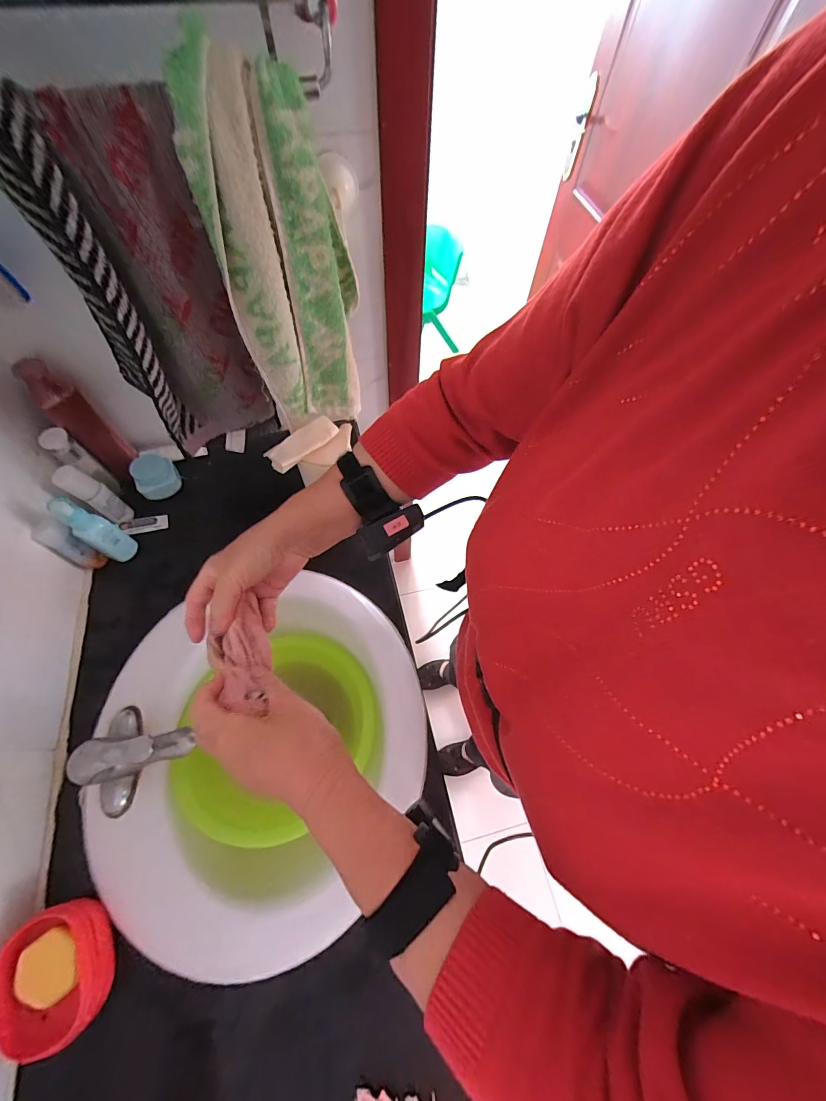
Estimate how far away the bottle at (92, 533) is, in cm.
58.2
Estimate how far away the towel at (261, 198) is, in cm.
46.8
